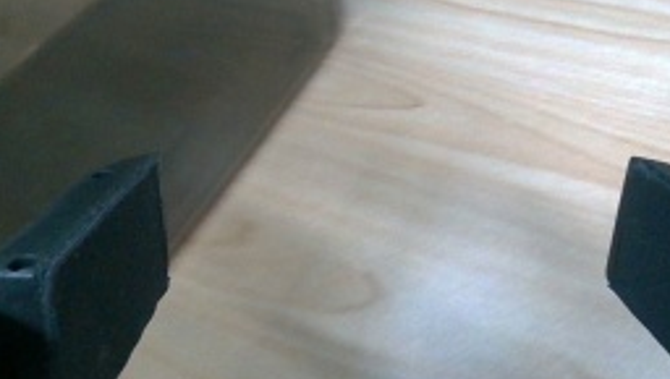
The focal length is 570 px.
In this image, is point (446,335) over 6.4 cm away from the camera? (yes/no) Yes
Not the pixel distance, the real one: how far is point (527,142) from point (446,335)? Roughly 6.2 cm
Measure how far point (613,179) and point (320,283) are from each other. Roughly 8.2 cm
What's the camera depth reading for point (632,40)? Roughly 17.7 cm
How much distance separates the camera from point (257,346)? Roughly 14.2 cm
